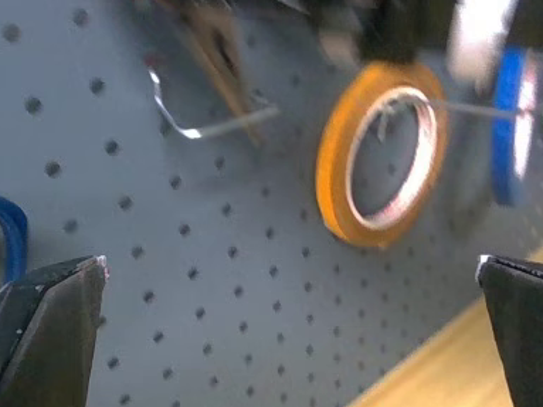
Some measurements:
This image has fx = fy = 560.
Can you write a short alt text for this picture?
A gripper faces a grey pegboard with an orange roll and other items hanging on it.
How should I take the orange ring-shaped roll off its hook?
Grip its rim and slide it off the hook's open end.
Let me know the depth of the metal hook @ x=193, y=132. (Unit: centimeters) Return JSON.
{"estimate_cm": 24.0}
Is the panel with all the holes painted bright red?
No, it's grey.
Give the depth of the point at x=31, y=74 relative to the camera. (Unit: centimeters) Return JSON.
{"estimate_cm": 18.8}
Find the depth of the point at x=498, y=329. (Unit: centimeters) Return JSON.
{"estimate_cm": 10.1}
